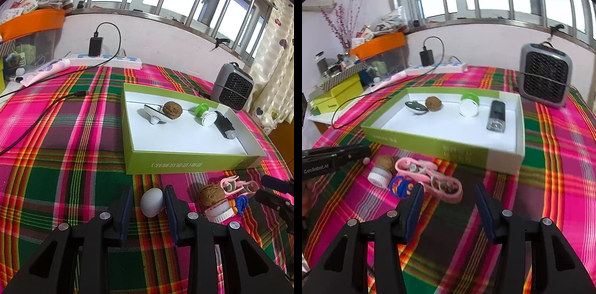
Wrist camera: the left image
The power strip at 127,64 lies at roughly thirty-seven centimetres from the camera.
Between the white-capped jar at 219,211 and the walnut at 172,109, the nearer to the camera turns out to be the white-capped jar.
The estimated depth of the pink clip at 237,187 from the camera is fifteen centimetres.
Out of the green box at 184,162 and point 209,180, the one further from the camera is point 209,180.
